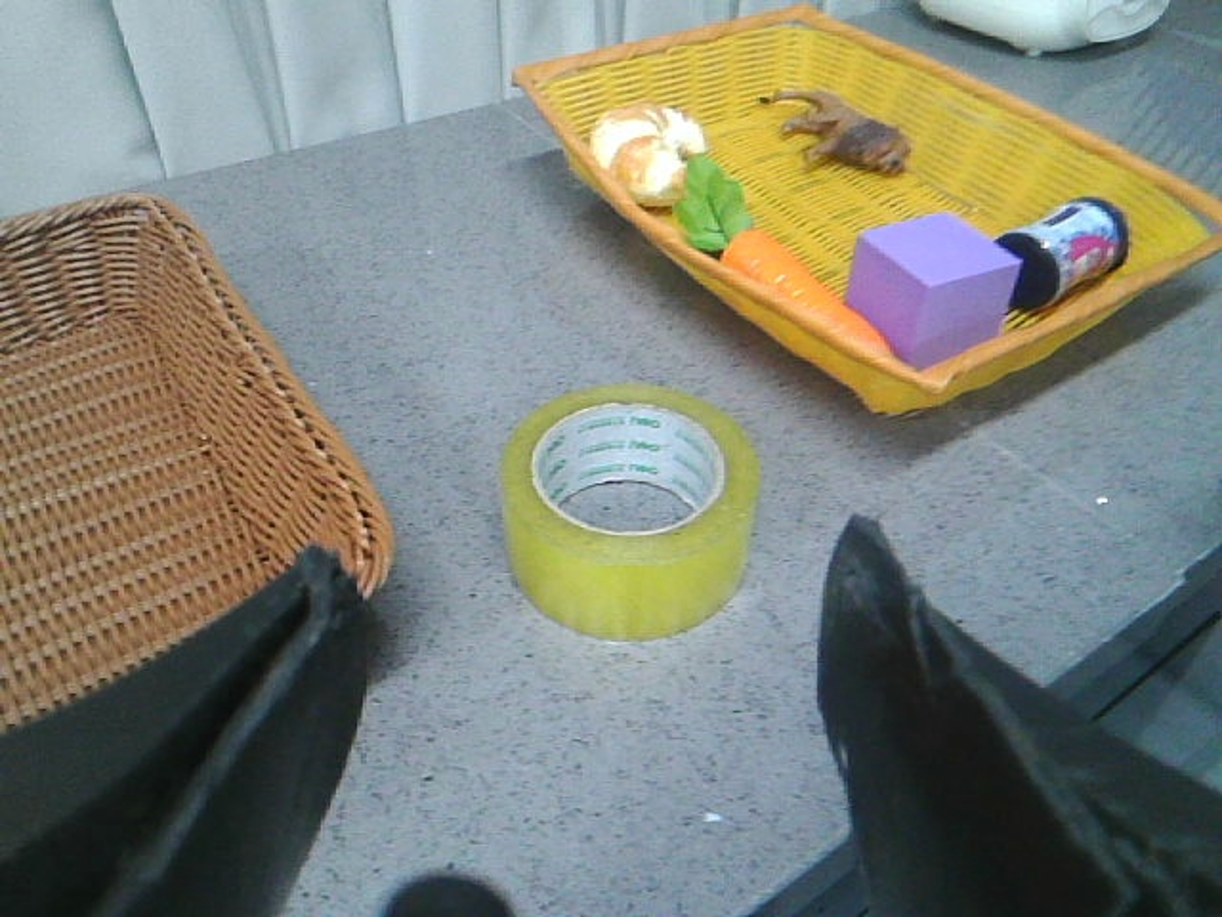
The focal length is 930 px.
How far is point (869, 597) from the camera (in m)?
0.098
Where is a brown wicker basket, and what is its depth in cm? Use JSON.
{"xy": [172, 467], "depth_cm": 44.3}
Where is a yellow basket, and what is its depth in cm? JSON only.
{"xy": [995, 161], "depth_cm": 64.6}
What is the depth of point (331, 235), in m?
0.635
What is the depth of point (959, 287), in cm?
46.9
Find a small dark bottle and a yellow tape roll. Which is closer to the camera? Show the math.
Small dark bottle: pixel (1079, 243), depth ≈ 53.5 cm
Yellow tape roll: pixel (608, 583), depth ≈ 36.5 cm
Comparison: 36.5 < 53.5
Closer to the camera: yellow tape roll
